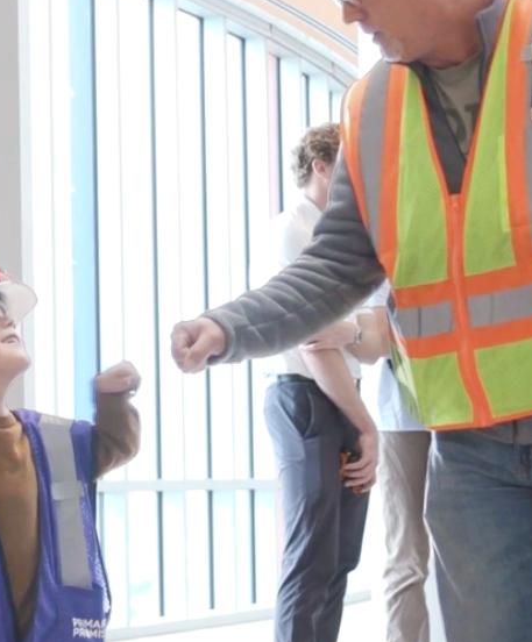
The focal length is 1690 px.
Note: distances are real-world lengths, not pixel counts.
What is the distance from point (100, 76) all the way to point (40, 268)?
4.82ft

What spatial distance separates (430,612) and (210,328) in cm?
373

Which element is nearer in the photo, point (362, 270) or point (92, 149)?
point (362, 270)

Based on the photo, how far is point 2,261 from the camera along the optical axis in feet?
13.9

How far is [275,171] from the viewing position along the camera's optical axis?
12.2 m

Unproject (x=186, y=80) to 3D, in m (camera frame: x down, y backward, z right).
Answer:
(-1.56, -11.04, -0.52)

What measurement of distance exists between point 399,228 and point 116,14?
311 inches

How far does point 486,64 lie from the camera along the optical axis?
2.31 metres

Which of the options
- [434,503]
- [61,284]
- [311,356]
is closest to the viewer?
[434,503]

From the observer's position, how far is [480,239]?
7.43 ft

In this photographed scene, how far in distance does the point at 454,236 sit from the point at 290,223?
6.90 ft

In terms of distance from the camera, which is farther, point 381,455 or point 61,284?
point 61,284

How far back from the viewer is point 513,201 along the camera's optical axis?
2238 mm

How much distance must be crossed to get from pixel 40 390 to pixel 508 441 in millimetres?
6656

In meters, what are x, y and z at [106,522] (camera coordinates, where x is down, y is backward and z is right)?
(1.20, -10.01, -0.95)

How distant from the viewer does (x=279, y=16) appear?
37.9 feet

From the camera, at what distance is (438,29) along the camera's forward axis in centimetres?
234

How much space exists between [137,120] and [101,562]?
8054 mm

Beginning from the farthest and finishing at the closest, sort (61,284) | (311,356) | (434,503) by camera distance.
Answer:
1. (61,284)
2. (311,356)
3. (434,503)

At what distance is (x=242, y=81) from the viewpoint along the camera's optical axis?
11769 millimetres

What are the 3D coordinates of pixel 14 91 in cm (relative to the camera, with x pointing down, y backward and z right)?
(-58, -429, -64)

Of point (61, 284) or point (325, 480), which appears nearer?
point (325, 480)

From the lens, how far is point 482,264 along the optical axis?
2.27 metres
